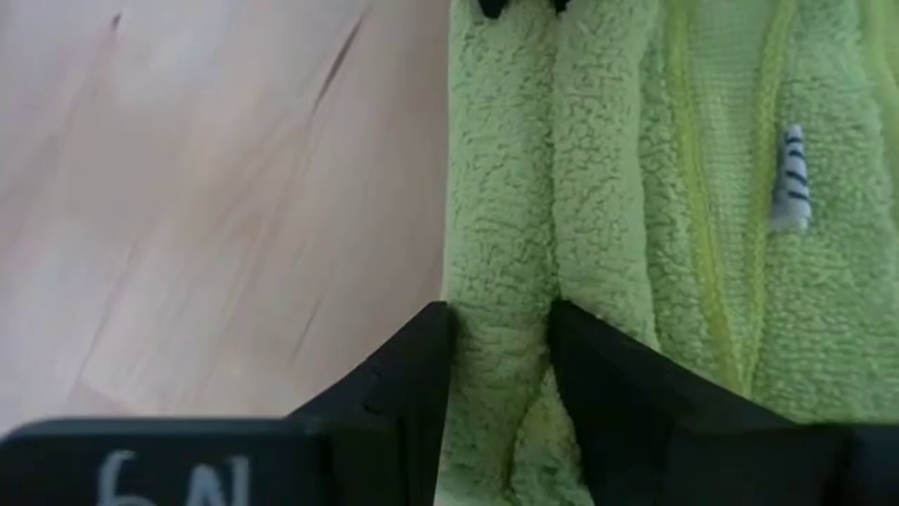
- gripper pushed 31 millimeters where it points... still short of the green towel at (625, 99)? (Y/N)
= N
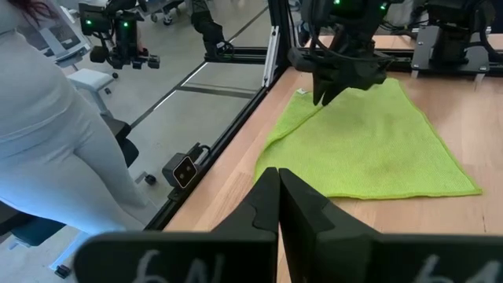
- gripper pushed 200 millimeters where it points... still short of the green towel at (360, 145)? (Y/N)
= Y
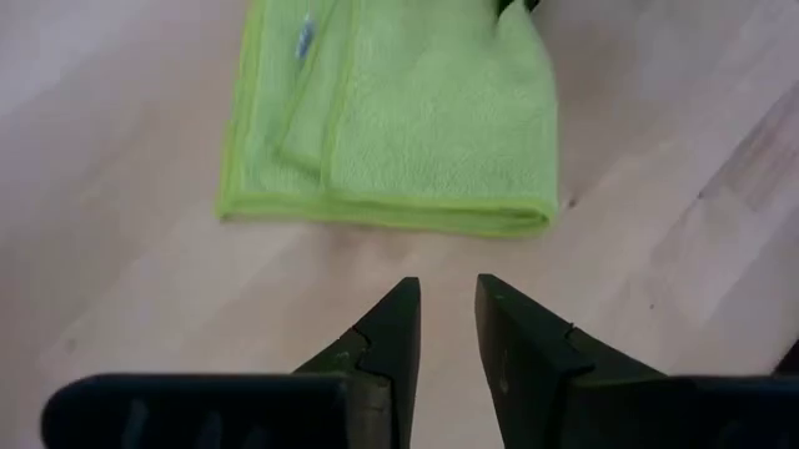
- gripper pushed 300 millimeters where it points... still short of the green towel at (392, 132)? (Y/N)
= N
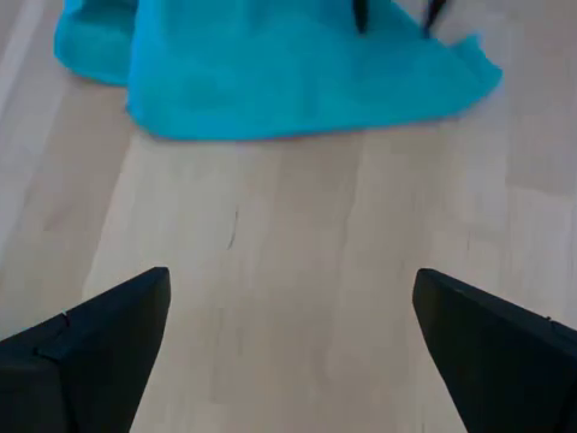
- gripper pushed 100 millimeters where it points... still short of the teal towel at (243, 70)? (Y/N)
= Y
